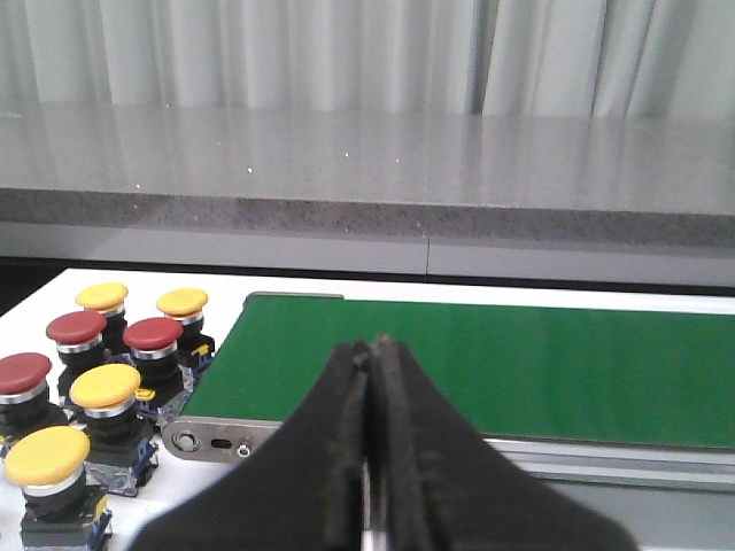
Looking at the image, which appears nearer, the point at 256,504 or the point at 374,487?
the point at 256,504

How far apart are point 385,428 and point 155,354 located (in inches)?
13.34

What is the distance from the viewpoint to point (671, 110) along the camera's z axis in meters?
1.011

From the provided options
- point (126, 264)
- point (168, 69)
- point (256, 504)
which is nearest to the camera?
point (256, 504)

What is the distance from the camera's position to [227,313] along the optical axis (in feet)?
1.862

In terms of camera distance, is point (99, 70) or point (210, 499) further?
point (99, 70)

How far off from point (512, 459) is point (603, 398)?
0.233 ft

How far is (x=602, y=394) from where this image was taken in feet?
1.123

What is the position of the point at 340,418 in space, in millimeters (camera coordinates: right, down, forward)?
(-4, 24, 82)

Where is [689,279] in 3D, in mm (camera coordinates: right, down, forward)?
(348, 30, 620)

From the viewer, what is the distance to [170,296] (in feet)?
1.443

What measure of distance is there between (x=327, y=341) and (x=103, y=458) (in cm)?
15.4

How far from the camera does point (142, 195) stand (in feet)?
2.005

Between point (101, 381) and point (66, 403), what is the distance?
9.9 cm

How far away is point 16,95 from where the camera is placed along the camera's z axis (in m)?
1.109

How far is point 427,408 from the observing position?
84 mm

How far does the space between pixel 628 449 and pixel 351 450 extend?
276mm

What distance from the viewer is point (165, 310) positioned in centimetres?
42.5

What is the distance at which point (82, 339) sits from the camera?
390 millimetres

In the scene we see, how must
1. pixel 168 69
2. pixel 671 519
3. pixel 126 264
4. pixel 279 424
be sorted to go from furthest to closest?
pixel 168 69 → pixel 126 264 → pixel 671 519 → pixel 279 424

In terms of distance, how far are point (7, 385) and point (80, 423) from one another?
7.6cm

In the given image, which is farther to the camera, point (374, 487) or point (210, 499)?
point (374, 487)

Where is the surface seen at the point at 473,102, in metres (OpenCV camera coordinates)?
(0.187, -0.267, 1.012)
